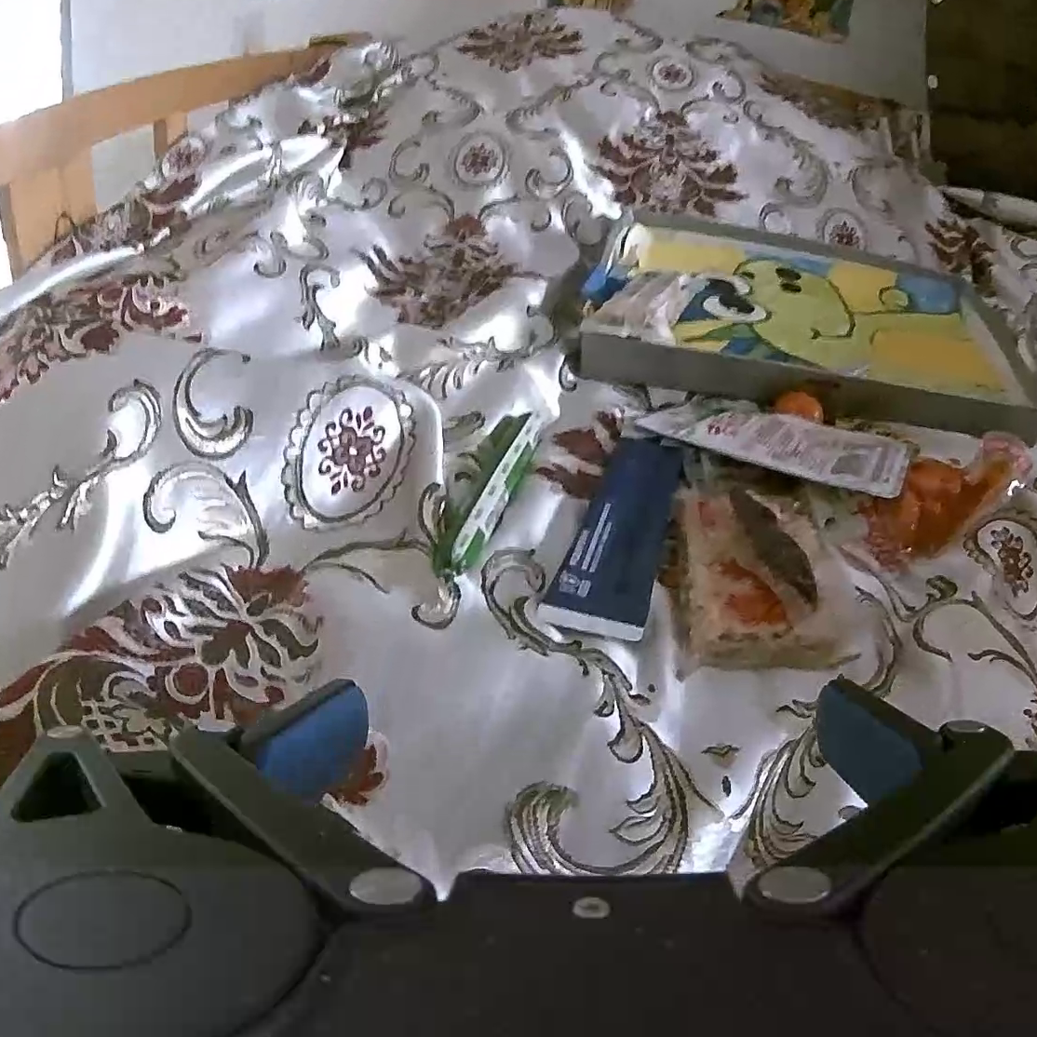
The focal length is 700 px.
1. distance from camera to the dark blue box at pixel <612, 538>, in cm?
32.9cm
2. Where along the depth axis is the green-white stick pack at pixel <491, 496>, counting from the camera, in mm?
325mm
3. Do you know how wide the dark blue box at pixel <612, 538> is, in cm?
4.2cm
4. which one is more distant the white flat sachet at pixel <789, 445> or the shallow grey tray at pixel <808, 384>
The shallow grey tray
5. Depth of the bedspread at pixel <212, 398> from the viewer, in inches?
11.4in
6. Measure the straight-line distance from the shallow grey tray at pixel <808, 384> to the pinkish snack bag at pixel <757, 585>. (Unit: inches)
7.8in
